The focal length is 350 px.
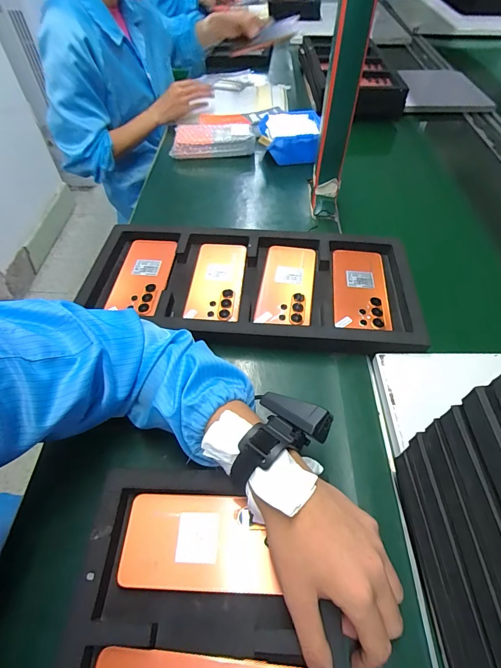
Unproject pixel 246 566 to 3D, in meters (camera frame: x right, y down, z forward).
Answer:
(-0.003, 0.208, 0.316)

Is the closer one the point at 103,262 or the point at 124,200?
the point at 103,262

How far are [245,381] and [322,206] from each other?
423 mm

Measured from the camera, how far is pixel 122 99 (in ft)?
2.85

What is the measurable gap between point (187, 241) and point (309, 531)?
457 mm

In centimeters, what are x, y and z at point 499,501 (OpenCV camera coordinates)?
(16.3, 10.9, 23.2)

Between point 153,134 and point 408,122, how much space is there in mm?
687

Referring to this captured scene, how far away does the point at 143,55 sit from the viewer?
2.968 feet

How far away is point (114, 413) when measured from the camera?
1.260ft

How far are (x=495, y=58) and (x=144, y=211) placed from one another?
1.77 metres

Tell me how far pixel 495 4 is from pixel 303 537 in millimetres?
2316

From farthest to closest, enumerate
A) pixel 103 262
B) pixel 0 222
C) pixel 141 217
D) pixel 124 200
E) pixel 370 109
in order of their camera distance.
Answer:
pixel 0 222
pixel 124 200
pixel 370 109
pixel 141 217
pixel 103 262

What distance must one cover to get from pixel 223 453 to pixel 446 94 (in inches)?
55.47

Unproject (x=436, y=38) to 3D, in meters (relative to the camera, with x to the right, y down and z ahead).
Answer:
(0.786, -1.247, 1.493)

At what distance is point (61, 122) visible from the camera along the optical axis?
0.80m

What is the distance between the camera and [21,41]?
1601mm

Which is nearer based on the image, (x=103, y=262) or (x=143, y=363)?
(x=143, y=363)

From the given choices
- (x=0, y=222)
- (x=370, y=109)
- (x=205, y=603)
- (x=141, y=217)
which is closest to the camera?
(x=205, y=603)

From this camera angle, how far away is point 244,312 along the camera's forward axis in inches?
19.09

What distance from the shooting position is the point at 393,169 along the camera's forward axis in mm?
1049

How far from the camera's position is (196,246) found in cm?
59.9

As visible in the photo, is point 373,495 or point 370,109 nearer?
point 373,495

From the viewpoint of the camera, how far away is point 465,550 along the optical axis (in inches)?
10.22
